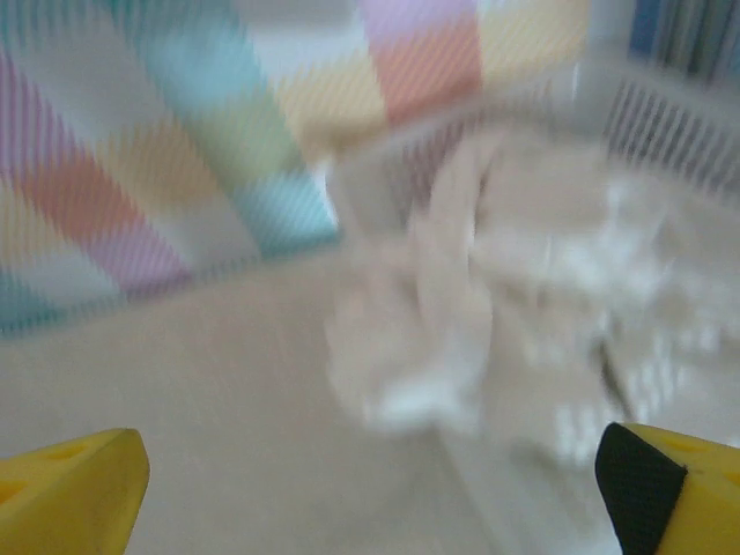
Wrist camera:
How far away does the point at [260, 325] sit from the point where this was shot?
About 432 millimeters from the camera.

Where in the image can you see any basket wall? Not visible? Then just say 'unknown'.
[682, 139]

